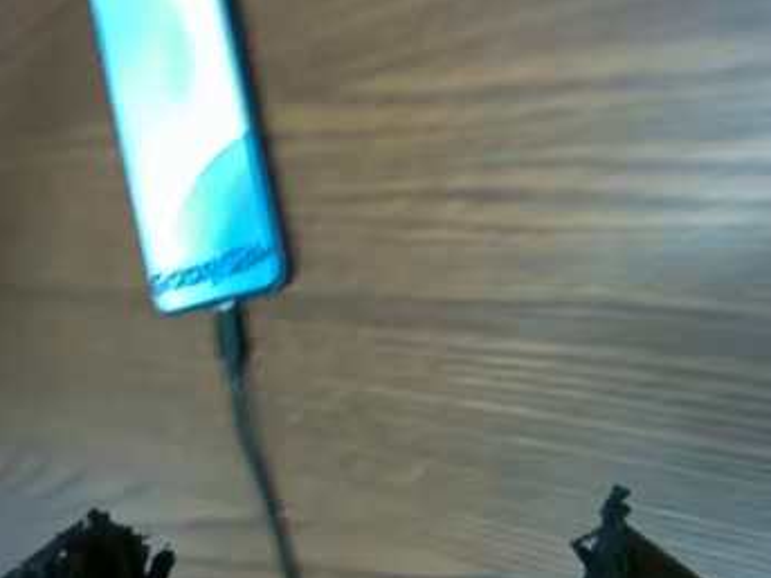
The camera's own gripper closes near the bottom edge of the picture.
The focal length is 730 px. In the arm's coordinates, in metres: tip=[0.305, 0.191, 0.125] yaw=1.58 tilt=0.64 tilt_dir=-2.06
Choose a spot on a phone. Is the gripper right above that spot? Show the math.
Phone: pixel (187, 133)
Where the gripper would land: (632, 359)
Error right in the image ≈ -0.171 m
Error up in the image ≈ 0.067 m
Image right, in the arm's axes = (cos(yaw), sin(yaw)) = (cos(1.58), sin(1.58)) = (-0.009, 1.000)
Image up, in the arm's axes = (-sin(yaw), cos(yaw)) = (-1.000, -0.009)
Move = error right × image right + error up × image up = -0.171 × (-0.009, 1.000) + 0.067 × (-1.000, -0.009) = (-0.065, -0.172) m
New position = tip + move = (0.305, 0.191) + (-0.065, -0.172) = (0.240, 0.019) m
Distance to move = √((-0.065)² + (-0.172)²) = 0.184 m
Lined up (within 0.02 m)? 0.184 ≥ 0.02, so no
